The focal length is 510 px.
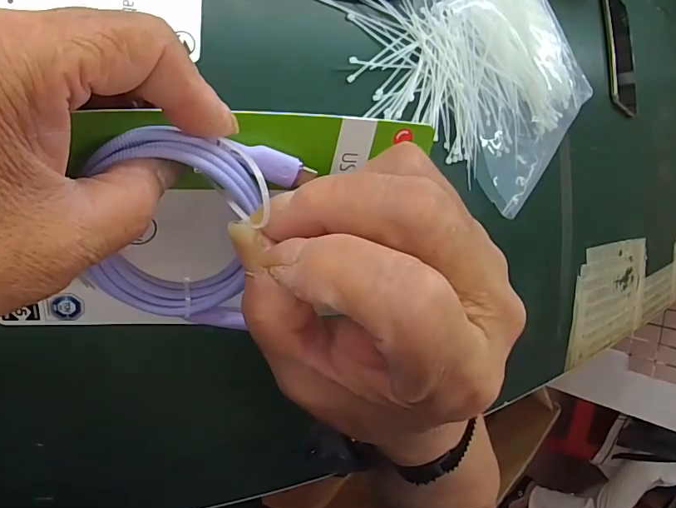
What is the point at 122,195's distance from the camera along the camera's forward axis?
135 mm

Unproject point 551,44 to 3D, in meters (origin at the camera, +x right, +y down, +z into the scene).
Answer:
(0.218, -0.182, 0.426)

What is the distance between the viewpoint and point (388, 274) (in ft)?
0.398

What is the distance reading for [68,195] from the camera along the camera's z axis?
0.120 m

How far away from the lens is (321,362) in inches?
6.42

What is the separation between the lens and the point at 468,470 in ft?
1.103

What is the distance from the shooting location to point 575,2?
0.526 m

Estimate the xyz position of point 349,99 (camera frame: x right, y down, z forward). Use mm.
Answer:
(11, -101, 334)

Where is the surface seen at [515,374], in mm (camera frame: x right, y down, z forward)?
(195, 122, 507)

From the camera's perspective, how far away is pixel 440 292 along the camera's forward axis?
119 mm

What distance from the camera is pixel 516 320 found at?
15.6 cm

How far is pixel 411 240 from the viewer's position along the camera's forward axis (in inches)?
5.27

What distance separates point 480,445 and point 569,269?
0.836 feet

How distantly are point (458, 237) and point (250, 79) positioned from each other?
0.206 m
